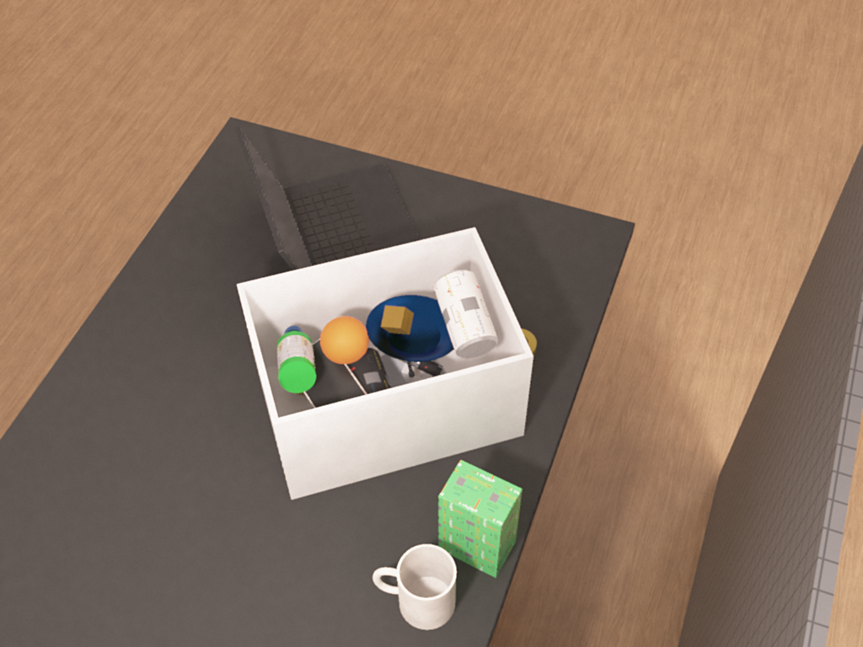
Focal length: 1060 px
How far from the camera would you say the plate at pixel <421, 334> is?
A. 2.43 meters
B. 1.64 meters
B

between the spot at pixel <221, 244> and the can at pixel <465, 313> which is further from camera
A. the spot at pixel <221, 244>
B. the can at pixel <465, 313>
A

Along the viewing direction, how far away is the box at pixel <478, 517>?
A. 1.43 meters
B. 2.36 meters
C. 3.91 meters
A

